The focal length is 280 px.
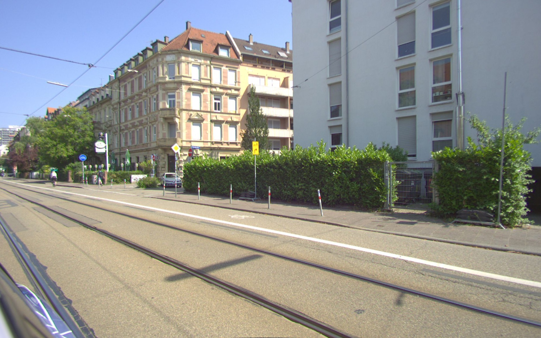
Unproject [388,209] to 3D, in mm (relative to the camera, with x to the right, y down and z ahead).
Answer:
(4332, 1428, 9975)

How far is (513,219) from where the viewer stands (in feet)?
24.8

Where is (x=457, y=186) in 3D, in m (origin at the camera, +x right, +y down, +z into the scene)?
(5.81, 0.54, 8.54)

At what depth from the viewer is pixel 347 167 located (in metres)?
11.0

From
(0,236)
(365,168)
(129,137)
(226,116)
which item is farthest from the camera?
(129,137)

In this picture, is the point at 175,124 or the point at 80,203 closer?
the point at 80,203

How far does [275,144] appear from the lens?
129ft

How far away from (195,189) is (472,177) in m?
14.4

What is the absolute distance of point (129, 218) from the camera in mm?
9682

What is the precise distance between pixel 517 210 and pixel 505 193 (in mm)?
602

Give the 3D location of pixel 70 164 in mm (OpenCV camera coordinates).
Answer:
(-31454, -623, 45058)

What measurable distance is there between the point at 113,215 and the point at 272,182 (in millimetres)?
6813

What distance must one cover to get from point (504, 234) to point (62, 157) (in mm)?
48850

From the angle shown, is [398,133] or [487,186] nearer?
[487,186]

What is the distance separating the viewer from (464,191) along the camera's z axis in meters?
8.35

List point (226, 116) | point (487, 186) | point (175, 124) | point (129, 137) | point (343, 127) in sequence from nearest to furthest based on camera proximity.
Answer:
point (487, 186) < point (343, 127) < point (175, 124) < point (226, 116) < point (129, 137)

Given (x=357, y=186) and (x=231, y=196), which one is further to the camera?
(x=231, y=196)

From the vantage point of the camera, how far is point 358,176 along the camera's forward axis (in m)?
10.8

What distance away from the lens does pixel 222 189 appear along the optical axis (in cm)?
1629

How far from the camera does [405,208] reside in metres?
10.8

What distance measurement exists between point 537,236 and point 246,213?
27.9ft

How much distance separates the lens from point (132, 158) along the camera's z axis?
40.3 meters

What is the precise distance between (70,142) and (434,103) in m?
46.4
